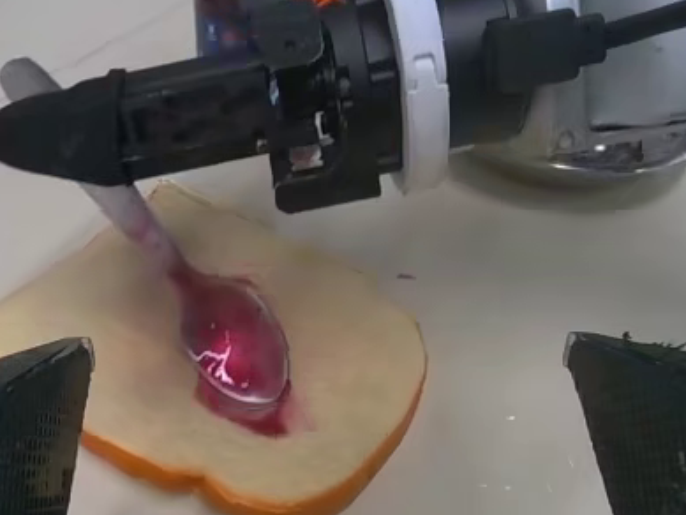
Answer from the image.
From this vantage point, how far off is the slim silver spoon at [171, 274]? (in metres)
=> 0.216 metres
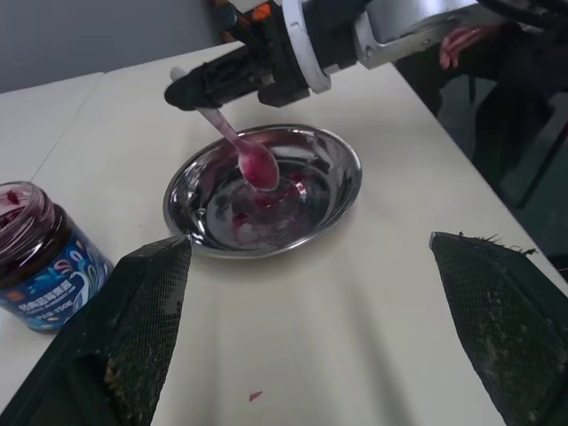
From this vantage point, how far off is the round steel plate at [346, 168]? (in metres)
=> 0.236 metres
